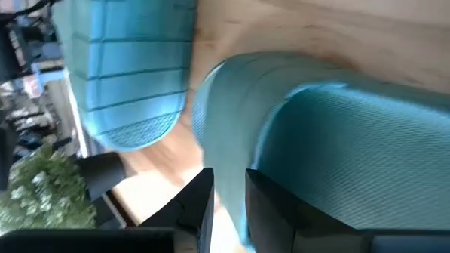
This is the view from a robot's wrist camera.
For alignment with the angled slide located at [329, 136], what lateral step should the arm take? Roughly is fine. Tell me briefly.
Approximately 2 inches right.
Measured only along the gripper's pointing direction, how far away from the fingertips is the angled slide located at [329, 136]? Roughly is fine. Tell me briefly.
Approximately 1 inch.
